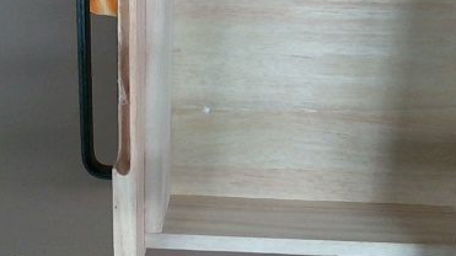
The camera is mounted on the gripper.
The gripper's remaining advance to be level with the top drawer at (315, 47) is 24.6 cm.
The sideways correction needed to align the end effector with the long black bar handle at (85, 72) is 7.9 cm to the left.
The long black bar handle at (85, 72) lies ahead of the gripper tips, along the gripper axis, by 20.0 cm.
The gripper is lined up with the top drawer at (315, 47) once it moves 10.2 cm to the right and 4.9 cm up.
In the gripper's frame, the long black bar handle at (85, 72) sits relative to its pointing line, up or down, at 3.4 cm up.
